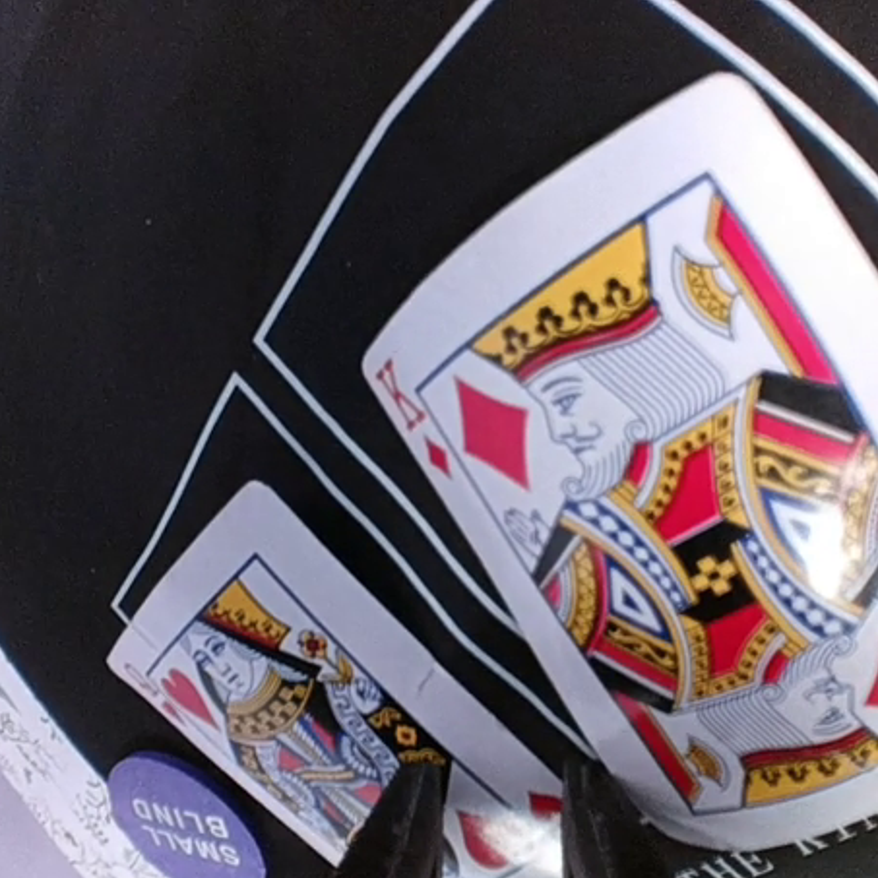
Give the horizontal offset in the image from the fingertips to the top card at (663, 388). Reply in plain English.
The off-center distance of the top card at (663, 388) from the gripper centerline is 0.7 inches right.

